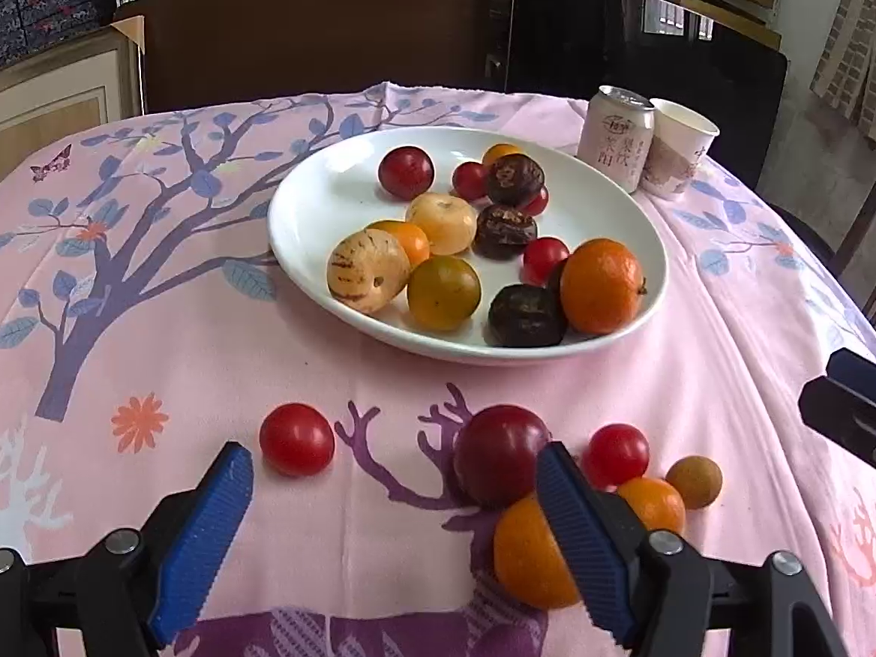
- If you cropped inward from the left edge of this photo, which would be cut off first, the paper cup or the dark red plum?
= the dark red plum
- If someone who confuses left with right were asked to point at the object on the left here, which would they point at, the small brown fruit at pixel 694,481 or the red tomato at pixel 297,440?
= the small brown fruit
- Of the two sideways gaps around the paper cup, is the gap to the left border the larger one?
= yes
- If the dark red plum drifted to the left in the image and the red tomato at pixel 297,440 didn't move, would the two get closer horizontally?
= yes
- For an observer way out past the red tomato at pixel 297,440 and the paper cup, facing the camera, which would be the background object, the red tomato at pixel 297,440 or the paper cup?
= the red tomato
